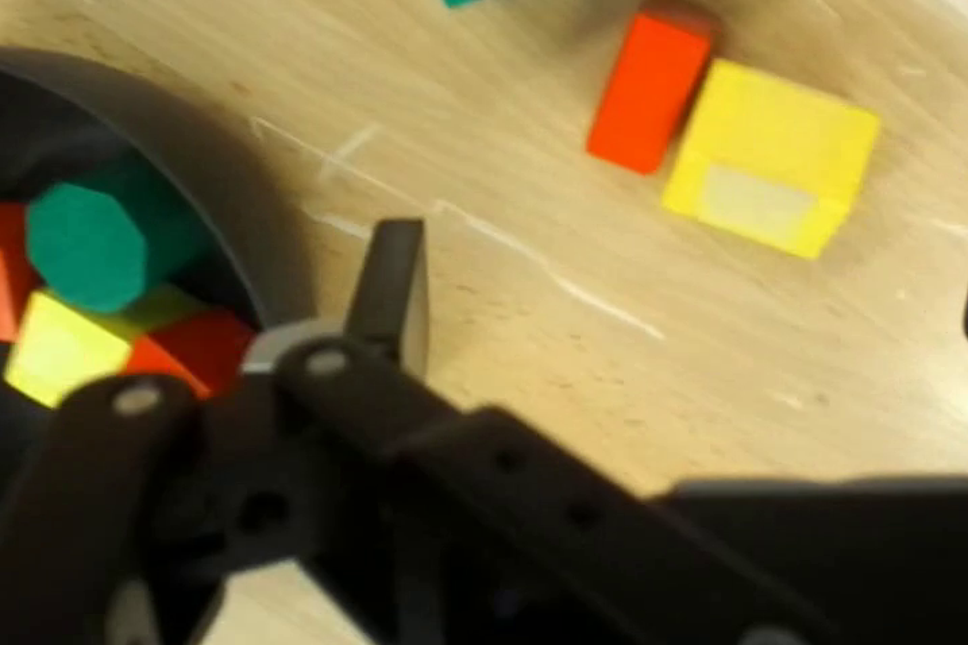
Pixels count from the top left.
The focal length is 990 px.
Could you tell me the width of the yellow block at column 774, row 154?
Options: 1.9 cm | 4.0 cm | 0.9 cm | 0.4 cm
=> 4.0 cm
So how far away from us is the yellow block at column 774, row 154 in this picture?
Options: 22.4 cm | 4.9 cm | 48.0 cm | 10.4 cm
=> 22.4 cm
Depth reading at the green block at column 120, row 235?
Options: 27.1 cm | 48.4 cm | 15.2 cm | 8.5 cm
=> 27.1 cm
